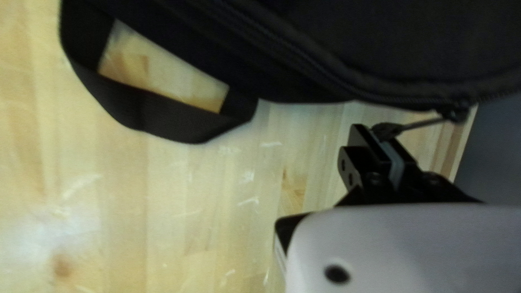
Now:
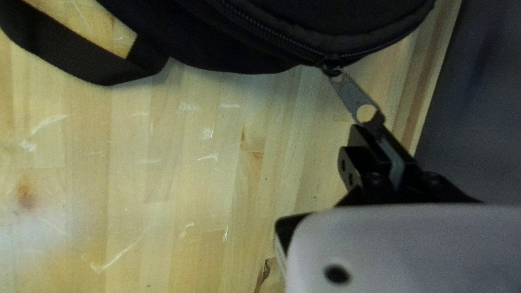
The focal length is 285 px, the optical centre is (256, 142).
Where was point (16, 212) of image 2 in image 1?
[51, 282]
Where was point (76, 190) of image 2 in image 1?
[113, 251]
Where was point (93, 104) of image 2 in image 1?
[129, 160]
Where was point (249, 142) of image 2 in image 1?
[290, 180]
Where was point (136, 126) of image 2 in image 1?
[174, 177]
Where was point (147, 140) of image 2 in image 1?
[186, 190]
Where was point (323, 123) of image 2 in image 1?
hidden
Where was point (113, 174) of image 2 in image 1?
[151, 231]
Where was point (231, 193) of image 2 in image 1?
[272, 234]
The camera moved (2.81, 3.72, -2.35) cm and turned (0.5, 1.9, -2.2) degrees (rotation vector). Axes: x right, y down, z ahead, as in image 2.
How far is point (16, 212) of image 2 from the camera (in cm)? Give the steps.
Match in image 1: (51, 282)
Lens distortion: small
With the camera's turn undone = (51, 282) rotated by (-0.5, -1.9, 2.2) degrees = (30, 280)
Shift in y = 280 − 212 = 68 px
Pixels from centre = 280 − 142 = 138 px
Depth = (focal length × move down − pixels from centre × move ahead) ÷ shift = (285 × 3.72 − 138 × (-2.35)) ÷ 68 = (1060.2 − (-324.3)) ÷ 68 = 1384.5 ÷ 68 = 20.4 cm
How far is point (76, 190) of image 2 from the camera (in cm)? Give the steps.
Match in image 1: (113, 251)
Lens distortion: small
With the camera's turn undone = (113, 251) rotated by (-0.5, -1.9, 2.2) degrees = (96, 250)
Shift in y = 250 − 190 = 60 px
Pixels from centre = 250 − 142 = 108 px
Depth = (focal length × move down − pixels from centre × move ahead) ÷ shift = (285 × 3.72 − 108 × (-2.35)) ÷ 60 = (1060.2 − (-253.8)) ÷ 60 = 1314 ÷ 60 = 21.9 cm
